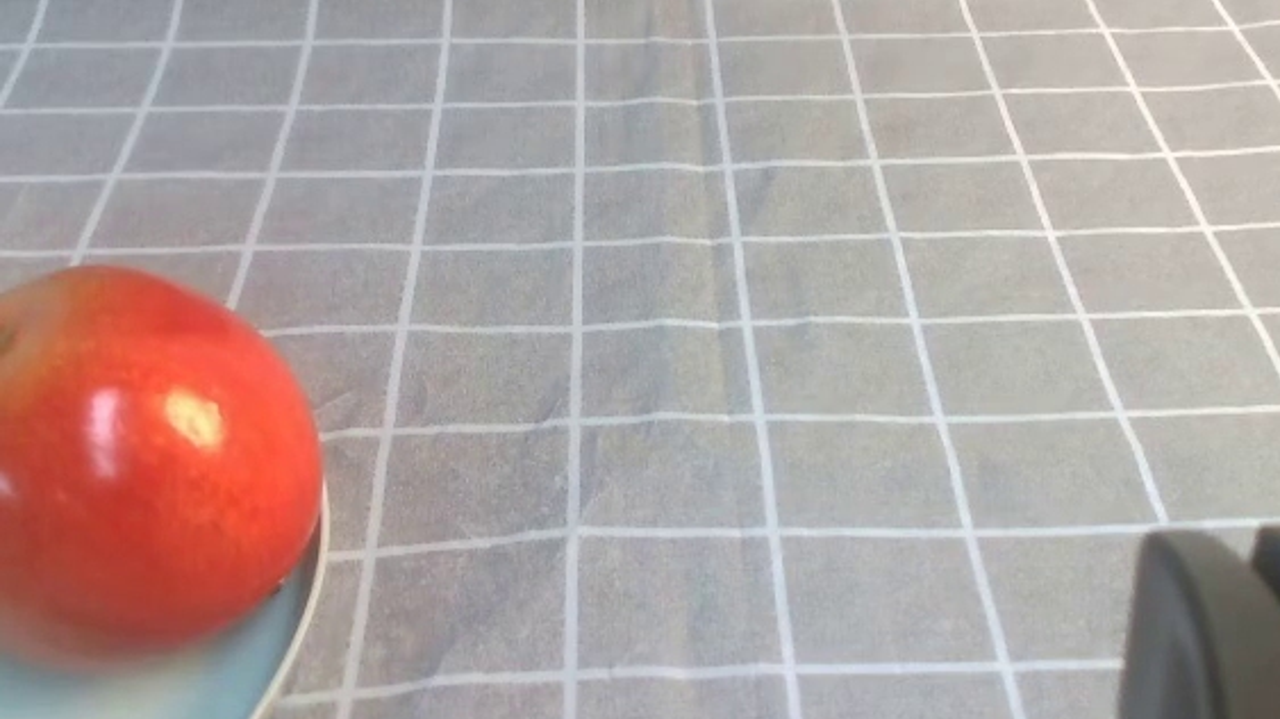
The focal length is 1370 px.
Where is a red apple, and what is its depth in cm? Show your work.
Location: (160, 437)
Edge pixels: (161, 281), (161, 649)
Span in the image = 649 − 281 = 368 px
Real span ≈ 7.4 cm
Depth = focal length × real span / span in the image = 1370 × 7.4 / 368 = 27.5 cm
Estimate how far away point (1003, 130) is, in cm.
47.1
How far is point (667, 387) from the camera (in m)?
0.375
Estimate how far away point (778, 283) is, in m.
0.409
